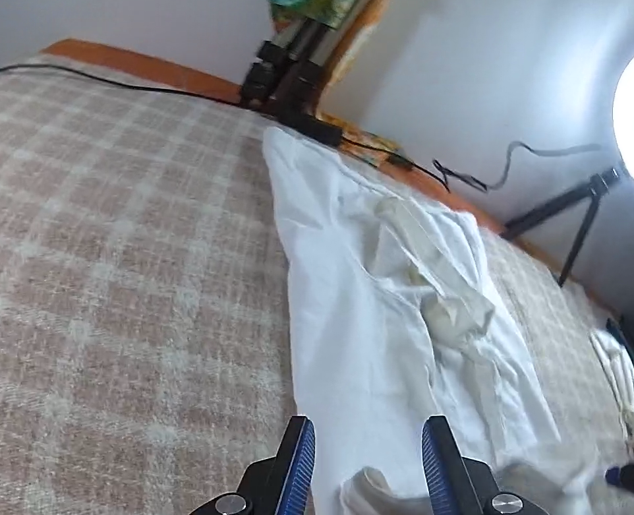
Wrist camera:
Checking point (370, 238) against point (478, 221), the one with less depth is point (370, 238).
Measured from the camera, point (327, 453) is 7 in away.
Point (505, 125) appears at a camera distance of 19 in.
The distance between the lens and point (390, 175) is 19 in.
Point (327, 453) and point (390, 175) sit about 14 in from each other.
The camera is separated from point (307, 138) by 16 in.
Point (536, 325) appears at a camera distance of 15 in.
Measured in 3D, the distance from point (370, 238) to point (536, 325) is 9 in.
